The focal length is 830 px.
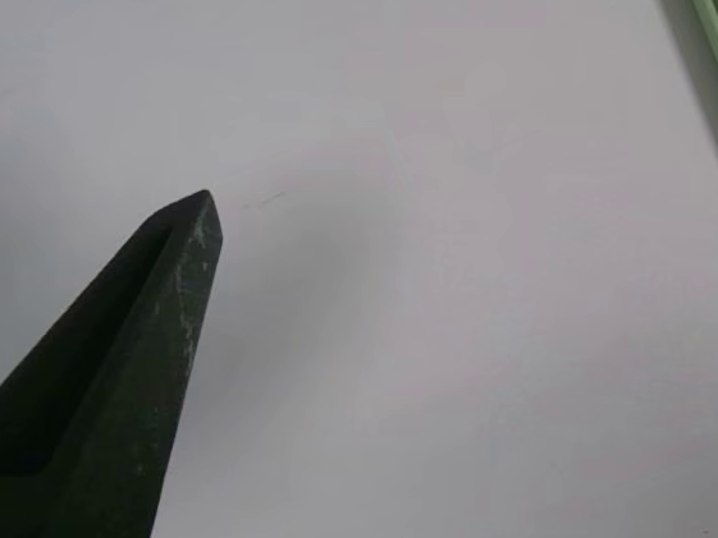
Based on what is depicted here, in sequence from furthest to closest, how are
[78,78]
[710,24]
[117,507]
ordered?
[78,78]
[710,24]
[117,507]

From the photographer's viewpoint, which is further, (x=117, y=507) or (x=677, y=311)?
(x=677, y=311)

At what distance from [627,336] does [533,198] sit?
0.053 metres

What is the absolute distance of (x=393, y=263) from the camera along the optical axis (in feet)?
0.855

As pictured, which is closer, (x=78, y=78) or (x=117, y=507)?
(x=117, y=507)

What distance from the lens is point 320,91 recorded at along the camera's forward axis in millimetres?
265

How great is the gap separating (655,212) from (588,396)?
6.3 centimetres

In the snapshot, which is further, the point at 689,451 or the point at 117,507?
the point at 689,451

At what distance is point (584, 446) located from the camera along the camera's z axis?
0.253 metres

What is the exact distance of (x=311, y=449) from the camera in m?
0.260

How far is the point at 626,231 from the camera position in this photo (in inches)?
10.07

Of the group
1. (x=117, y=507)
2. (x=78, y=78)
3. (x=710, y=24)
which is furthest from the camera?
(x=78, y=78)

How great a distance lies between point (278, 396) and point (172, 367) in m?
0.155

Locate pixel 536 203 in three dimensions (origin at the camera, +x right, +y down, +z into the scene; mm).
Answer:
(57, -21, 258)

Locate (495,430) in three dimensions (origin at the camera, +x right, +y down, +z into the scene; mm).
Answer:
(43, 50, 256)

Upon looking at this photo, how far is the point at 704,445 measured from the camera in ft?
0.822

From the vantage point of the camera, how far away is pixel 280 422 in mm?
261

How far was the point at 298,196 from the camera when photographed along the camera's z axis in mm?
264

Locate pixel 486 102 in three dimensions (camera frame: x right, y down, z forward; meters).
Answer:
(0.042, -0.053, 0.261)

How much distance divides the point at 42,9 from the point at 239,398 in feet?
0.453

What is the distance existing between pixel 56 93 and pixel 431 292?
0.133 m

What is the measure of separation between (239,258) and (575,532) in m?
0.135

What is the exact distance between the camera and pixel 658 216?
25.5 centimetres
